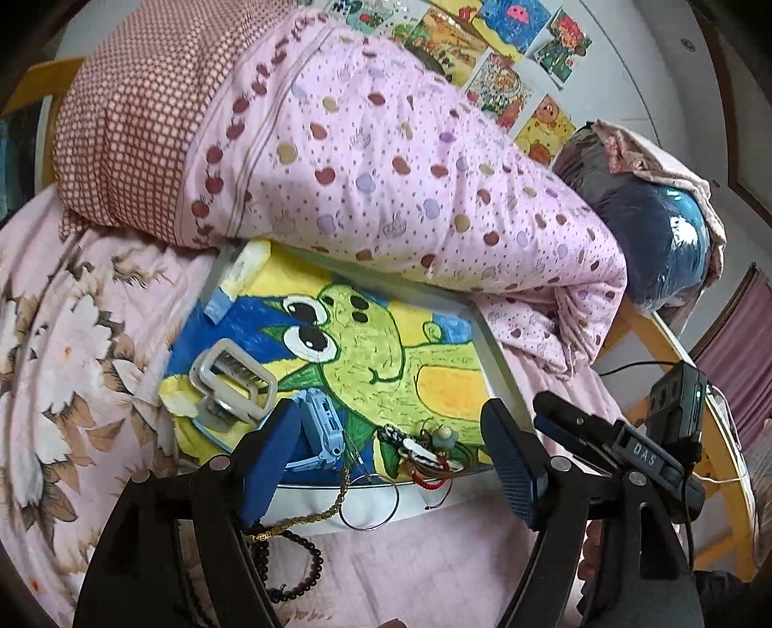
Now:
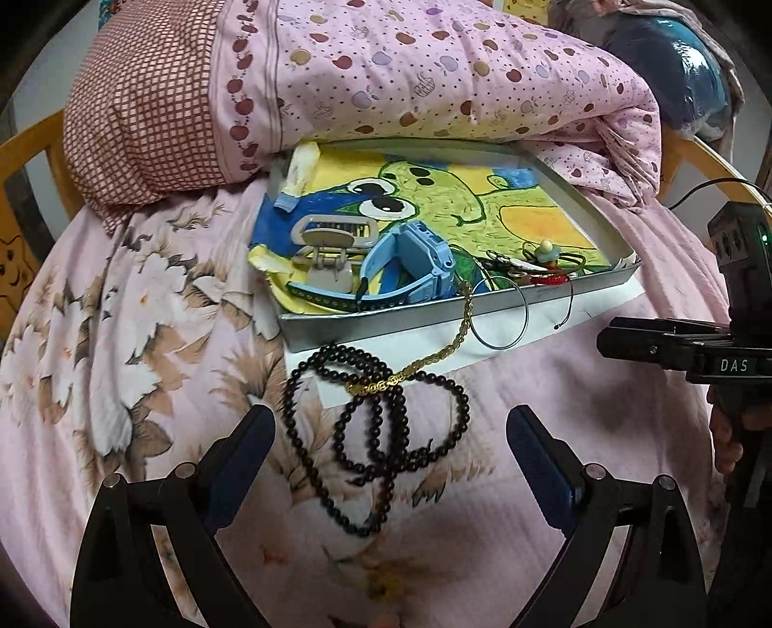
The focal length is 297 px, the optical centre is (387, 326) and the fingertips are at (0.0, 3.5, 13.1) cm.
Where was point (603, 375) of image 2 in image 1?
[459, 558]
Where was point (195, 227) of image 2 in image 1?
[133, 284]
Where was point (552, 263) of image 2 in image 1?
[444, 452]
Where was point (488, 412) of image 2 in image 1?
[337, 575]
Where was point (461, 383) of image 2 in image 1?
[320, 548]
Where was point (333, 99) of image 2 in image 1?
[299, 212]
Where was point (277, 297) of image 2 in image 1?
[176, 433]
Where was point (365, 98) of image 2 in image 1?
[330, 223]
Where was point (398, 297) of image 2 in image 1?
[284, 469]
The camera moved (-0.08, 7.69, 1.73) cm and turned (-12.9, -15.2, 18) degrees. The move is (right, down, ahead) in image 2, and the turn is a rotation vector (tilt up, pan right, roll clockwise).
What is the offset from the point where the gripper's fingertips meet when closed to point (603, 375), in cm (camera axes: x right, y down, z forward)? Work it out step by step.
In image 1: (459, 558)
Lens distortion: too large to triangulate
Depth ≈ 17.7 cm
Right of the camera ≈ 16.2 cm
Down from the camera ≈ 3.7 cm
From the fingertips = (right, down, depth) - fingertips = (16.2, 3.7, 17.7) - (0.0, 3.5, 13.1) = (16.2, 0.2, 4.6) cm
Between the fingers? no
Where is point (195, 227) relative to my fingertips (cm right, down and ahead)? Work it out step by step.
In image 1: (133, 284)
Lens distortion: too large to triangulate
Depth ≈ 24.3 cm
Right of the camera ≈ -19.5 cm
Down from the camera ≈ -10.0 cm
From the fingertips = (right, down, depth) - fingertips = (-19.5, -10.0, 24.3) - (0.0, 3.5, 13.1) = (-19.5, -13.5, 11.2) cm
Between the fingers? no
